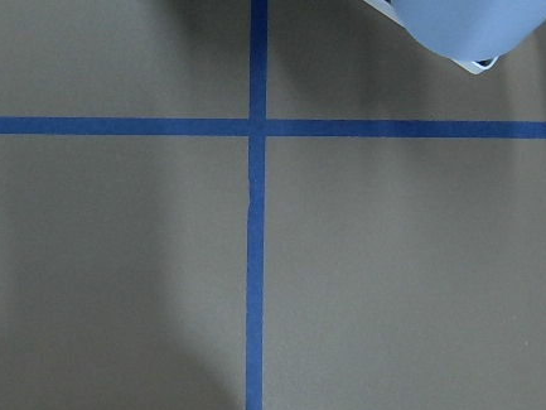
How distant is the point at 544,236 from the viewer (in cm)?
35.4

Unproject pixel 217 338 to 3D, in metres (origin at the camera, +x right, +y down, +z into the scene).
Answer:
(-0.034, 0.081, 0.350)

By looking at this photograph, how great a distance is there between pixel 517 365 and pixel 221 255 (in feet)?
0.631

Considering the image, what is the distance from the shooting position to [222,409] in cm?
35.1

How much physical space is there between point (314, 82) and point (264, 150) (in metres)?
0.050

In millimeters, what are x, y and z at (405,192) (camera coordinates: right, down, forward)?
(79, -7, 351)

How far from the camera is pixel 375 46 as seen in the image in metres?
0.348

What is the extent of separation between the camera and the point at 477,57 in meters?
0.282

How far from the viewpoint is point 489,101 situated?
1.152ft

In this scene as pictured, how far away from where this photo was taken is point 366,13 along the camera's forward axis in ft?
1.139

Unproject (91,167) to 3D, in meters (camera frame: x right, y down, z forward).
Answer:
(-0.108, -0.022, 0.345)

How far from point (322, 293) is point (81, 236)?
0.148 meters

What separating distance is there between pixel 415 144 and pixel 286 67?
89 mm

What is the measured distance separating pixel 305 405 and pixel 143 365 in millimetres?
102

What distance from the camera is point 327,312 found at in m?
0.352

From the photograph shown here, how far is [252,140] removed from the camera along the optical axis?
1.140 feet

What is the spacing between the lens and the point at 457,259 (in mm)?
353

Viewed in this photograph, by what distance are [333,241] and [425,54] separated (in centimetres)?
12.3
